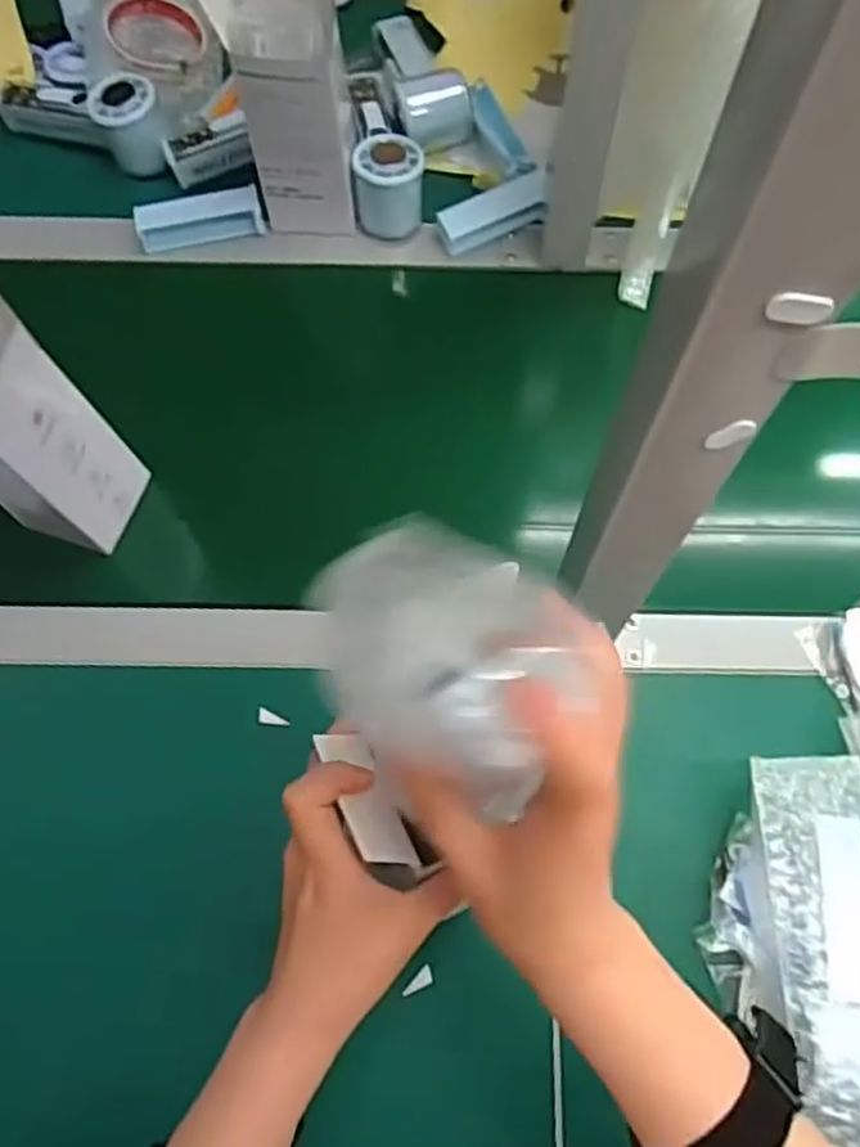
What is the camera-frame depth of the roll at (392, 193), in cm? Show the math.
Opposite edges: (387, 133), (387, 241)
Physical size across the view ≈ 8.9 cm
Size in pixels = 241 - 133 = 108 px
Focal length ≈ 820 px
Depth = focal length * physical size / size in pixels = 820 * 8.9 / 108 = 67.6 cm
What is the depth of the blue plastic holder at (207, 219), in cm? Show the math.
Opposite edges: (135, 232), (262, 208)
Physical size across the view ≈ 10.6 cm
Size in pixels = sqrt((262 - 135)^2 + (232 - 208)^2) = 129 px
Depth = focal length * physical size / size in pixels = 820 * 10.6 / 129 = 67.4 cm
